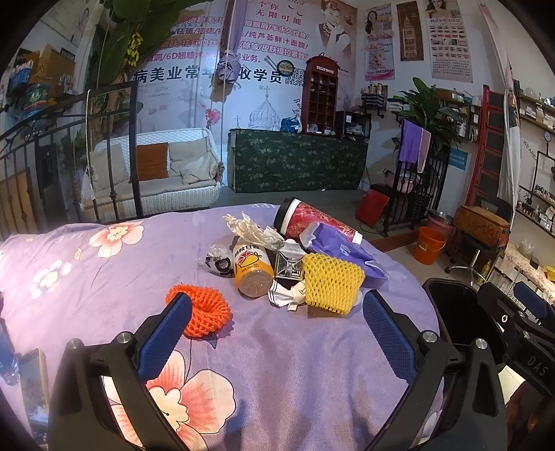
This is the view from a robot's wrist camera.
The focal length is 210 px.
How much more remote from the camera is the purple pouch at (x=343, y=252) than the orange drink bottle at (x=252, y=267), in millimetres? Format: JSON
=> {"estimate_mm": 85}
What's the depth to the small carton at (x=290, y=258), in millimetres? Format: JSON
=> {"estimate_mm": 330}
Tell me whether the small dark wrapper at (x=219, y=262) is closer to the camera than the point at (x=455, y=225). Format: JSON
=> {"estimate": true}
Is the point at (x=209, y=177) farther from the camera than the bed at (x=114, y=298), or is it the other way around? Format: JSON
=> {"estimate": "point at (x=209, y=177)"}
